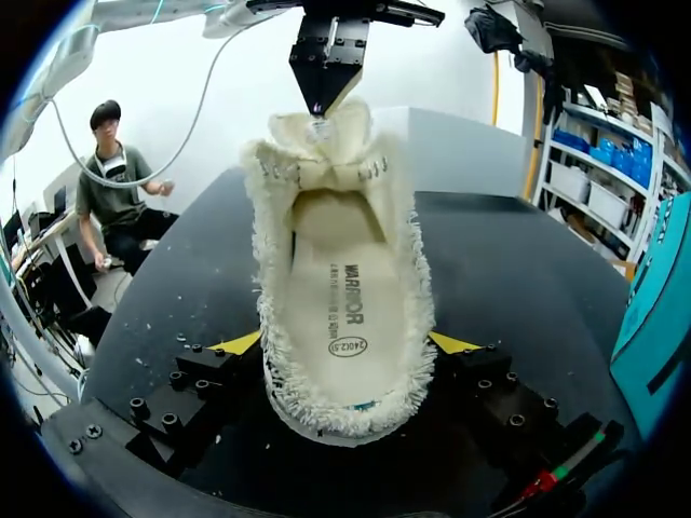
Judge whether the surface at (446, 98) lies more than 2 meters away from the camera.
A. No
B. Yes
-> A
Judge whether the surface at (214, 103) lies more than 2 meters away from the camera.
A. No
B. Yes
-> A
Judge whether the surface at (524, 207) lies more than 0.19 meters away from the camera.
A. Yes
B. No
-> A
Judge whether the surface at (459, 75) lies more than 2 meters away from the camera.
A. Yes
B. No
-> B
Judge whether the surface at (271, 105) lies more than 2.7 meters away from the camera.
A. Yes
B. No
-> B
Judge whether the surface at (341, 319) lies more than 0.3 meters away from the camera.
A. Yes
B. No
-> B
